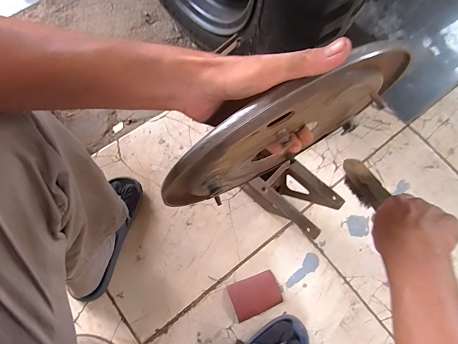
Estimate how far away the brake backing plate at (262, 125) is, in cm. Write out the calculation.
Edges: (164, 182), (411, 58)
Actual span ≈ 30.9 cm
Span in pixels = √((411 - 164)² + (182 - 58)²) = 276 px
Focal length ≈ 310 px
Depth = focal length · actual span / span in pixels = 310 · 30.9 / 276 = 34.7 cm
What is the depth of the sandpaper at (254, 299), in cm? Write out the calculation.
Edges: (232, 304), (278, 286)
Actual span ≈ 10.5 cm
Span in pixels = √((278 - 232)² + (304 - 286)²) = 49 px
Depth = focal length · actual span / span in pixels = 310 · 10.5 / 49 = 66.4 cm
